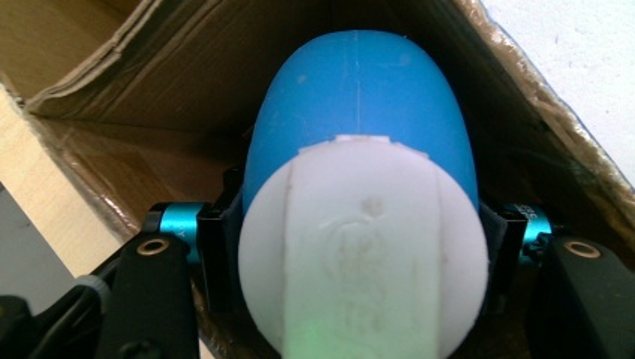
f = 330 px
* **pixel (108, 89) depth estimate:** 3 inches.
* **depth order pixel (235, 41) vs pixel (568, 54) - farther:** Pixel (568, 54).
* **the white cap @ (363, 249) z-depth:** 2 inches.
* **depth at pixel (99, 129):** 4 inches.
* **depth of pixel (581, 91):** 8 inches.
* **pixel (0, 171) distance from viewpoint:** 11 inches.
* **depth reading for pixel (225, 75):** 5 inches.
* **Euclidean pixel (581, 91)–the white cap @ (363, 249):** 10 inches.
